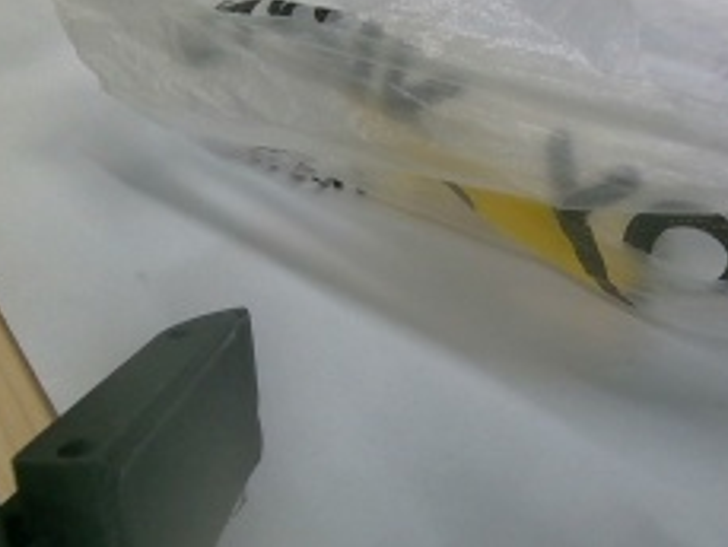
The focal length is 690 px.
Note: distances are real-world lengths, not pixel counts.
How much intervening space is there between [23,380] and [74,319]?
2.1 cm

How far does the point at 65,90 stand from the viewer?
0.324 m

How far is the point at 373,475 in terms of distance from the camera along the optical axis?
155 millimetres

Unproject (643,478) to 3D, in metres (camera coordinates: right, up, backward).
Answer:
(0.059, -0.043, -0.137)

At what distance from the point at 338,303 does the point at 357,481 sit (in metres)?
0.055

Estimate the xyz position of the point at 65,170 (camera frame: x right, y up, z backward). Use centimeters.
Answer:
(-10.9, 3.8, -27.8)

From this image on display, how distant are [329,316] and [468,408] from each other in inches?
1.99

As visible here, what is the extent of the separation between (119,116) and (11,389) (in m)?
0.131

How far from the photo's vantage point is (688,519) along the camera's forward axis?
0.129 meters

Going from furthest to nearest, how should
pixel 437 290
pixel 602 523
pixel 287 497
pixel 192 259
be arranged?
1. pixel 192 259
2. pixel 437 290
3. pixel 287 497
4. pixel 602 523

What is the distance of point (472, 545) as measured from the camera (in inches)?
5.42

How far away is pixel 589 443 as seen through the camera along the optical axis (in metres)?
0.146

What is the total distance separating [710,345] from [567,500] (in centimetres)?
5.3

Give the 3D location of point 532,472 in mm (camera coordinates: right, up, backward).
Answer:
(37, -43, -145)

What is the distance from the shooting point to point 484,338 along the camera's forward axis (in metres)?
0.174

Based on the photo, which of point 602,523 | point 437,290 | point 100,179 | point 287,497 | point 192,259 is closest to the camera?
point 602,523

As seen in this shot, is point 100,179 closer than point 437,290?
No

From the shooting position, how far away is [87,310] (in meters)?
0.219

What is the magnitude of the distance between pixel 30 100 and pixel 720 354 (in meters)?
0.298

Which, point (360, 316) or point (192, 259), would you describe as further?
point (192, 259)

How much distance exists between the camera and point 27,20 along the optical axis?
39.0cm

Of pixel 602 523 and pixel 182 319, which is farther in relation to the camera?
pixel 182 319

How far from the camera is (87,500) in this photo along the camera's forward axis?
66 mm
